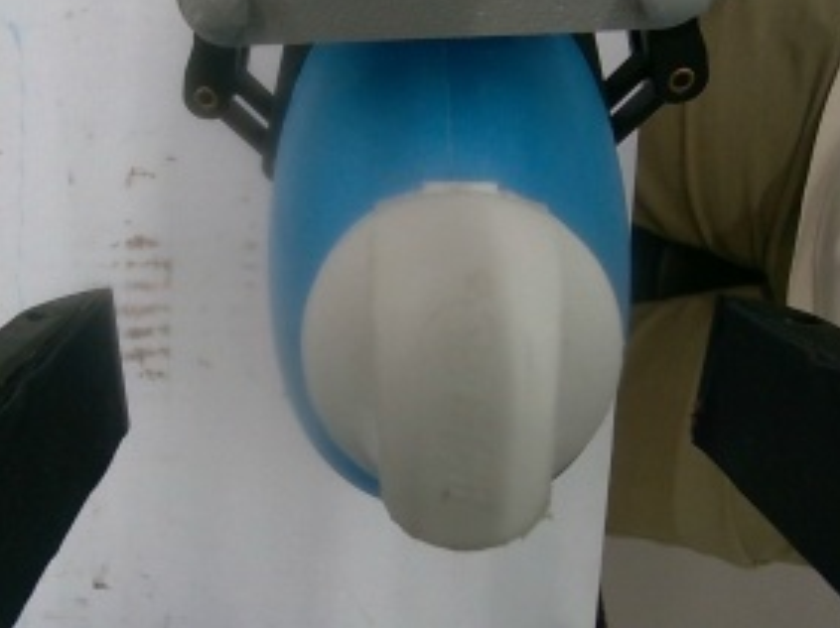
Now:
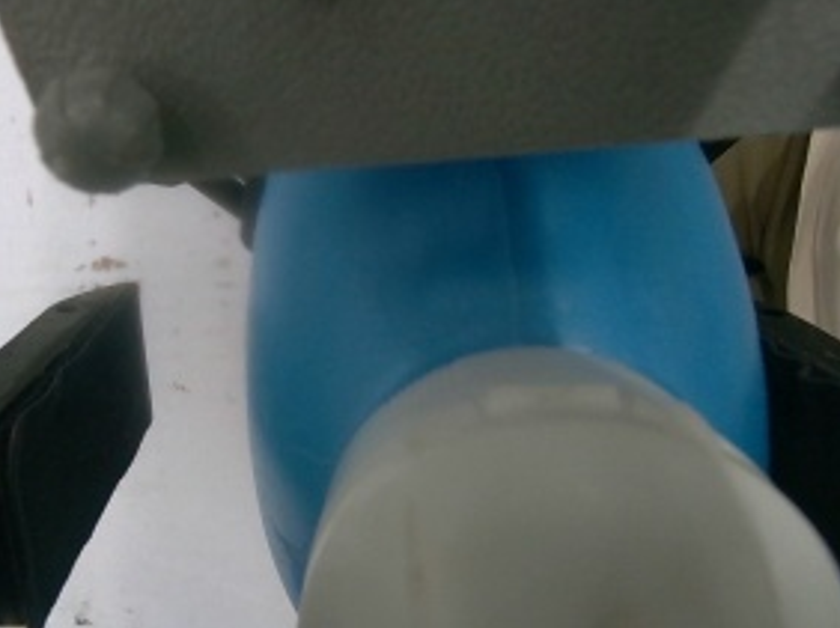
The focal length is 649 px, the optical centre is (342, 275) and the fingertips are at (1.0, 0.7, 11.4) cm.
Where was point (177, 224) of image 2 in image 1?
[209, 207]
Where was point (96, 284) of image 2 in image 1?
[129, 262]
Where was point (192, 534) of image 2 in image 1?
[205, 506]
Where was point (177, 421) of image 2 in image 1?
[199, 396]
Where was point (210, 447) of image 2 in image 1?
[228, 423]
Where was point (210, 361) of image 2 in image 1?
[233, 338]
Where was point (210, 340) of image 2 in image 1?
[234, 318]
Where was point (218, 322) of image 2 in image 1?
[244, 301]
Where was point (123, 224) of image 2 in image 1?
[158, 205]
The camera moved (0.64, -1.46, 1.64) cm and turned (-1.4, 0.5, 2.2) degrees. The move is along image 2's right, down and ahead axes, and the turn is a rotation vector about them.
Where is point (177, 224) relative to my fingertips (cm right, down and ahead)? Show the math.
Match in image 1: (209, 207)
Lens distortion: small
Corrected for the turn = (209, 207) rotated by (1.4, -0.5, -2.2) degrees = (200, 196)
Shift in y = 196 - 224 = -28 px
Pixels from centre = 196 - 275 = -79 px
Depth = (focal length · move down - pixels from centre · move ahead) / shift = (649 · (-1.46) - (-79) · 1.64) / (-28) = (-947.54 - (-129.56)) / (-28) = -817.98 / (-28) = 29.2 cm
Right of the camera = (x - centre x) · depth / focal length = (177 - 342) · 29.2 / 649 = -7.4 cm
Down from the camera = (y - centre y) · depth / focal length = (224 - 275) · 29.2 / 649 = -2.3 cm
From the fingertips = (right, down, depth) - fingertips = (-7.4, -2.3, 29.2) - (1.0, 0.7, 11.4) = (-8.4, -3.0, 17.8) cm
Between the fingers? no
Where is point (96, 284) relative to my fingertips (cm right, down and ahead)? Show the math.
Match in image 1: (129, 262)
Lens distortion: small
Corrected for the turn = (129, 262) rotated by (1.4, -0.5, -2.2) degrees = (122, 254)
Shift in y = 254 - 284 = -30 px
Pixels from centre = 254 - 275 = -21 px
Depth = (focal length · move down - pixels from centre · move ahead) / shift = (649 · (-1.46) - (-21) · 1.64) / (-30) = (-947.54 - (-34.44)) / (-30) = -913.1 / (-30) = 30.4 cm
Right of the camera = (x - centre x) · depth / focal length = (96 - 342) · 30.4 / 649 = -11.5 cm
Down from the camera = (y - centre y) · depth / focal length = (284 - 275) · 30.4 / 649 = 0.4 cm
From the fingertips = (right, down, depth) - fingertips = (-11.5, 0.4, 30.4) - (1.0, 0.7, 11.4) = (-12.5, -0.3, 19.0) cm
Between the fingers? no
